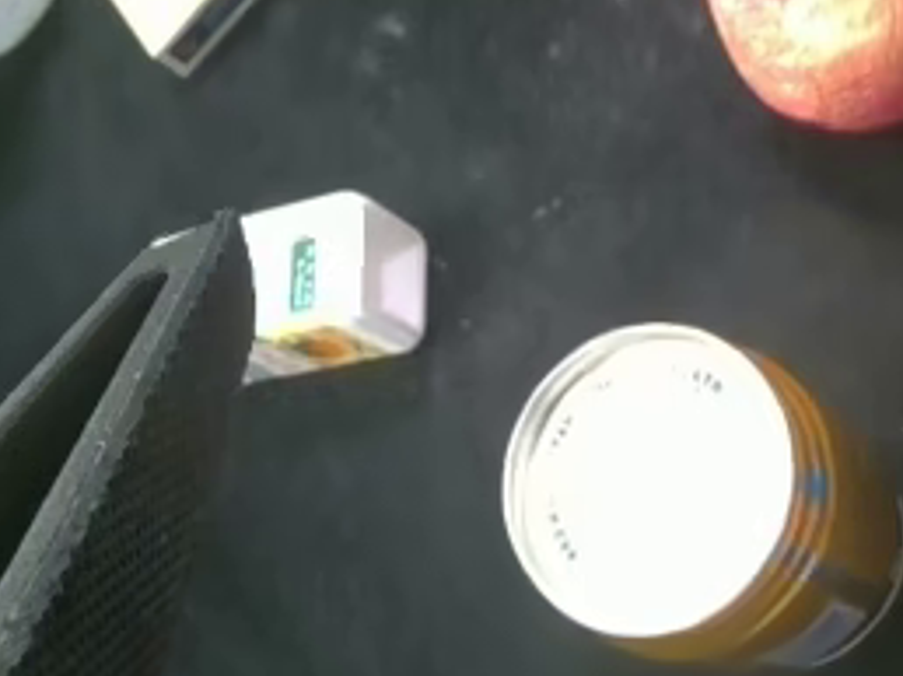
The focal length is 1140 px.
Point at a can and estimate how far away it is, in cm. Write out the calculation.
Pixel: (701, 513)
Opposite edges: (585, 625), (811, 400)
Size in pixels = √((811 - 585)² + (625 - 400)²) = 319 px
Actual size ≈ 6.0 cm
Depth = focal length · actual size / size in pixels = 1140 · 6.0 / 319 = 21.4 cm
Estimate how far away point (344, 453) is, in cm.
36.0
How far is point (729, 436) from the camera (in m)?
0.210
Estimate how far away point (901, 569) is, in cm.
26.9
